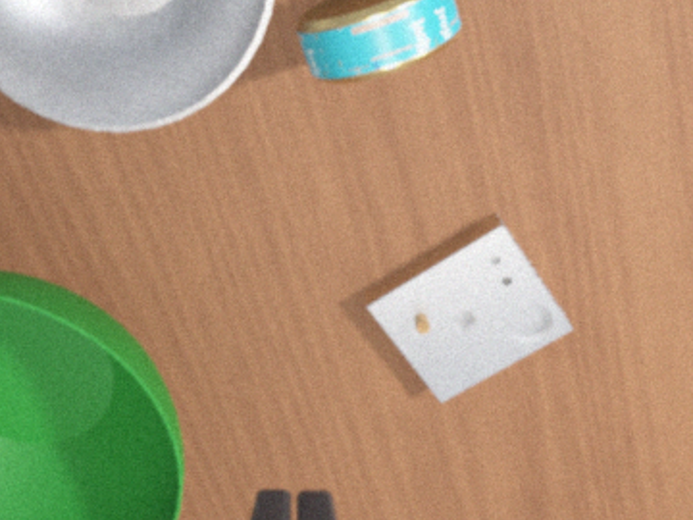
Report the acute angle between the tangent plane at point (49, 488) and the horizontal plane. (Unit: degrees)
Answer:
45
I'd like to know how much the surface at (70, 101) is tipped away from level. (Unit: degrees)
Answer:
69
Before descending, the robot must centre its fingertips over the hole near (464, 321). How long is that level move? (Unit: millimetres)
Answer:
212
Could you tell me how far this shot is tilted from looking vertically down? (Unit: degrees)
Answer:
27
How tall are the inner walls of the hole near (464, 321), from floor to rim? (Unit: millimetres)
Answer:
8
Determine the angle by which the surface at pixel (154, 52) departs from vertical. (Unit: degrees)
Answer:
52
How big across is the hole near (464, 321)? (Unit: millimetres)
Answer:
16
